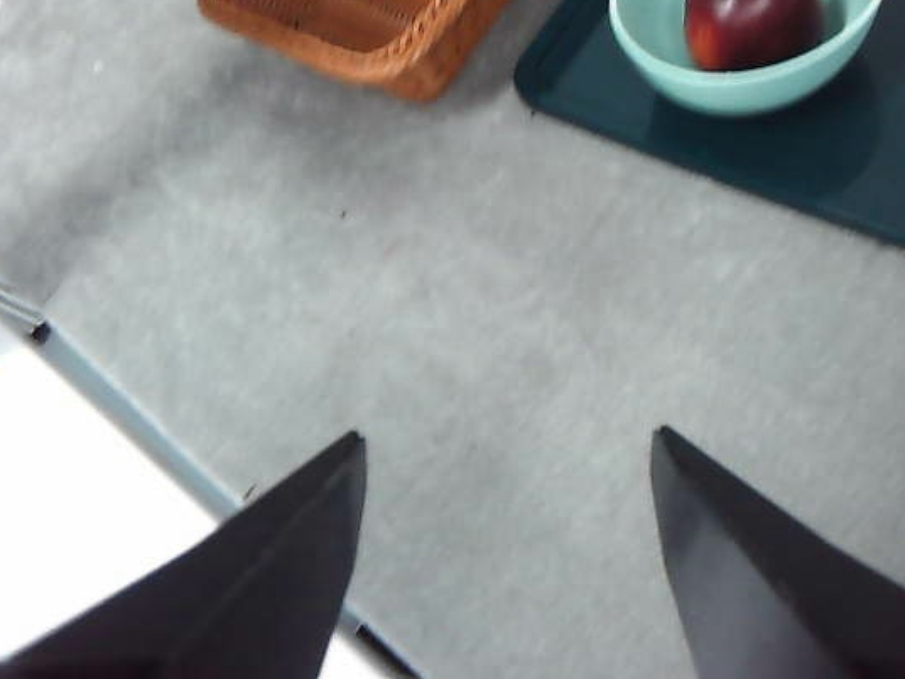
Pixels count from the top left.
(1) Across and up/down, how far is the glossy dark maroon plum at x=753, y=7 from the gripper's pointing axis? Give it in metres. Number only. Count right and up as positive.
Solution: 0.109, 0.059
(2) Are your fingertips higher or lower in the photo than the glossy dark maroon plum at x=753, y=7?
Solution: lower
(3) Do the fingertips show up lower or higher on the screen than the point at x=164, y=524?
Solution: higher
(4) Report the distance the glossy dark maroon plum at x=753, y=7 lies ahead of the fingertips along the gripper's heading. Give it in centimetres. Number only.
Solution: 25.2
